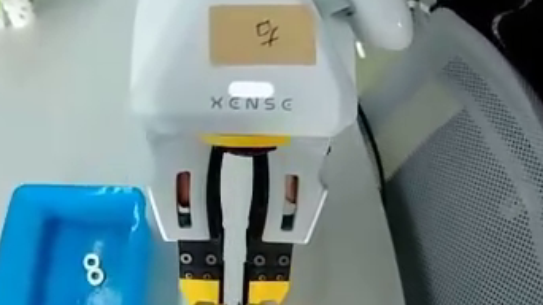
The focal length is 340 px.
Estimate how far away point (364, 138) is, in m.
0.35
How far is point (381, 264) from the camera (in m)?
0.26
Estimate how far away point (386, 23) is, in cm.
7.7
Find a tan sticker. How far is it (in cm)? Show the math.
Position in the image: (250, 34)
Endpoints: (210, 34), (315, 34)
Apparent size = 315 - 210 = 105 px
Real size ≈ 2.5 cm
Distance = focal length · real size / apparent size = 340 · 2.5 / 105 = 8.1 cm
